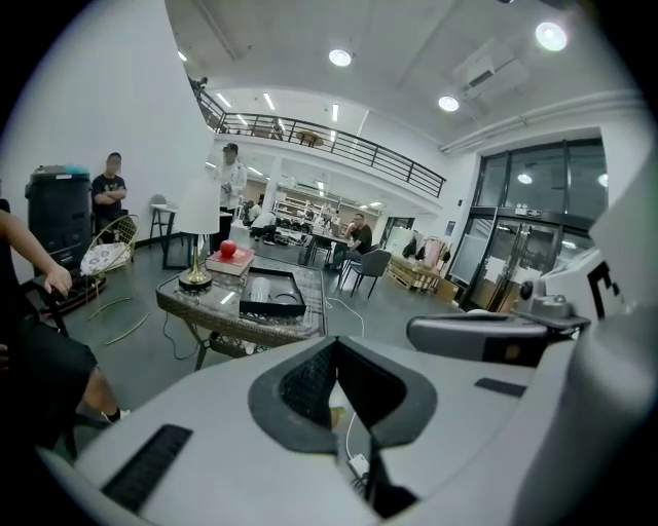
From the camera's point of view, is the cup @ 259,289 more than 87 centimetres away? No.
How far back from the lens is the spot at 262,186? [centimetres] Somewhere near 450.3 centimetres.
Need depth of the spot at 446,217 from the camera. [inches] Around 158.9 inches.
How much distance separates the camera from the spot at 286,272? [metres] About 0.756 metres.
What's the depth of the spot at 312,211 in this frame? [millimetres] That's 4850 millimetres.
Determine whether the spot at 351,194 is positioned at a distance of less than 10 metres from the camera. Yes.
